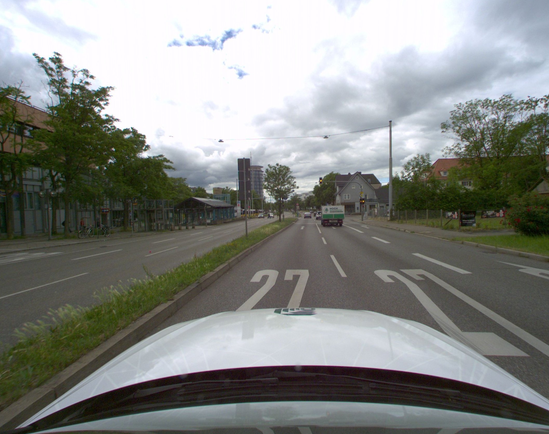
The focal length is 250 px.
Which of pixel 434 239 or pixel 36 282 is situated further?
pixel 434 239

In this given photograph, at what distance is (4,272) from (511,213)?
18.7m

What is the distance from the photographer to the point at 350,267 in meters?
6.77

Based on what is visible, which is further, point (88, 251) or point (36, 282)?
point (88, 251)

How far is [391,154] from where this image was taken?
2819 centimetres

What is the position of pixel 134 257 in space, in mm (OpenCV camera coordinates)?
(-5615, 1611, 10703)

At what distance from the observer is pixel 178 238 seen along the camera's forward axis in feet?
66.5

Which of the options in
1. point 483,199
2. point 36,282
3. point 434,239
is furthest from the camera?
point 483,199

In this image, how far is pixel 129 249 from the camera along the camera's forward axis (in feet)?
47.2

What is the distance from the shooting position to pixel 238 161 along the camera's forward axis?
12443 millimetres

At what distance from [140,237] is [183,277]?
68.7 ft

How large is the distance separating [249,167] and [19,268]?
9.43 m

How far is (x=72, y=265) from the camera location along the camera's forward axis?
9.55 meters

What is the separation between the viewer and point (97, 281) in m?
6.66

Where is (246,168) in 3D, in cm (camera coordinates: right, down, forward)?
(-135, -236, 1252)

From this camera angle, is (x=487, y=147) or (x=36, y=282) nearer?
(x=36, y=282)

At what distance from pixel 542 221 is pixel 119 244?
76.3 ft

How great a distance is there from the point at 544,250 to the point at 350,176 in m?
69.7

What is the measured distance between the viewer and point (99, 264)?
9.46 m

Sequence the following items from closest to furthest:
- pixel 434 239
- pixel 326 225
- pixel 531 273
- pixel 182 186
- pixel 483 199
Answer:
pixel 531 273 < pixel 434 239 < pixel 326 225 < pixel 483 199 < pixel 182 186

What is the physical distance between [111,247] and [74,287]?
11608mm

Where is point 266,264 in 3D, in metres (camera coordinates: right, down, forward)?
(-0.20, 1.38, 7.49)

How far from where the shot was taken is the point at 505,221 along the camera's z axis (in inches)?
417
